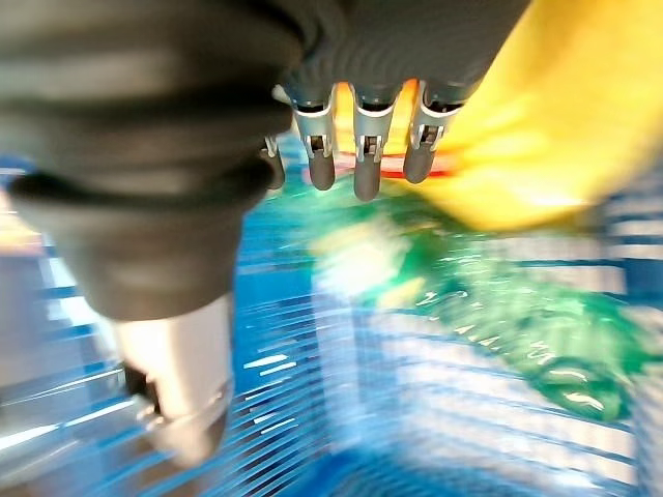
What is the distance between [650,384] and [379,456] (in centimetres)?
26.2

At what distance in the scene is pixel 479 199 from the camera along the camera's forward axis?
187 mm

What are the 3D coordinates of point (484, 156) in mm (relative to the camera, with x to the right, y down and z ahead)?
(89, -57, 175)

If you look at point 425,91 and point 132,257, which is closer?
point 132,257

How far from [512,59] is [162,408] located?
0.188m

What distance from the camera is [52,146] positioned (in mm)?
50

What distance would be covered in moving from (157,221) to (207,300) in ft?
0.093

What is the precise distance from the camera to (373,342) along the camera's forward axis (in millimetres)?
349

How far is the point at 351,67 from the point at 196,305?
65 millimetres

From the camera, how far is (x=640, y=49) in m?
0.121

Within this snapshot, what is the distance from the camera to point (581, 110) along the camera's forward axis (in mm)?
145

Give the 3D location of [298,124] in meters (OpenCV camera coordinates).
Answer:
(-0.007, -0.055, 0.129)

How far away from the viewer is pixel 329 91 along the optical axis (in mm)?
105

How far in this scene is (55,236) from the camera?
0.061 meters

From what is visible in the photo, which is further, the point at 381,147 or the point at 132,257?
the point at 381,147

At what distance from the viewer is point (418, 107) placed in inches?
4.37

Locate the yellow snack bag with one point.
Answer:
(548, 114)

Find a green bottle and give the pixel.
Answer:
(517,312)

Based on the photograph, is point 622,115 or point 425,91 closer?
point 425,91
